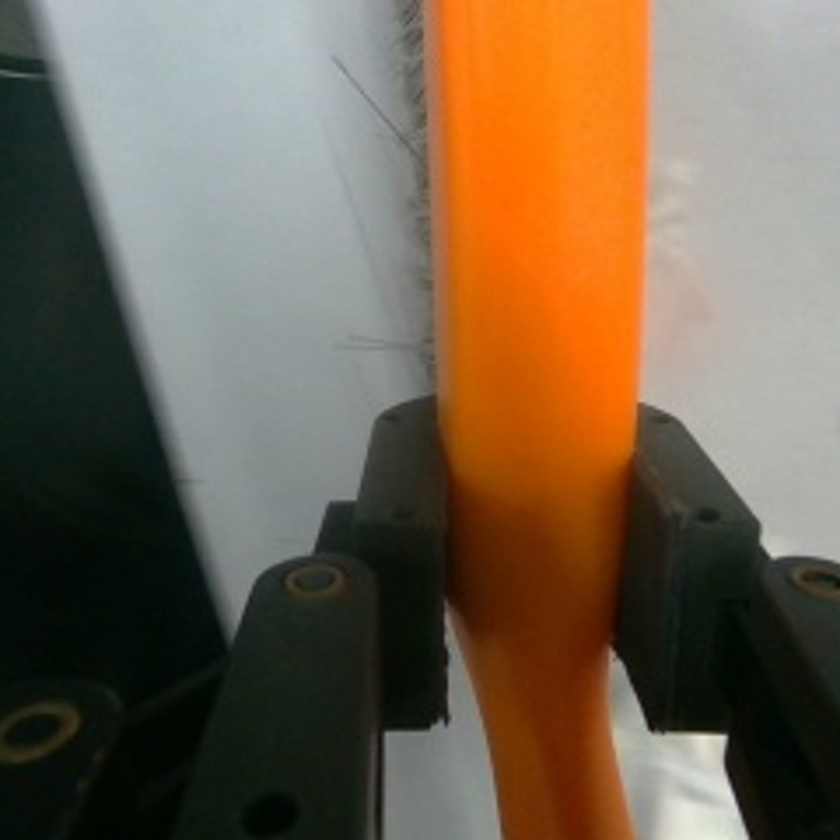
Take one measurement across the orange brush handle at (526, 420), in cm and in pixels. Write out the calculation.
Real size: about 2.2 cm
Endpoints: (442, 420), (635, 420)
Size in pixels = 635 - 442 = 193 px
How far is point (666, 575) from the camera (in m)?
0.077
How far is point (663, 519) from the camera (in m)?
0.078
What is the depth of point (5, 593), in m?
0.250
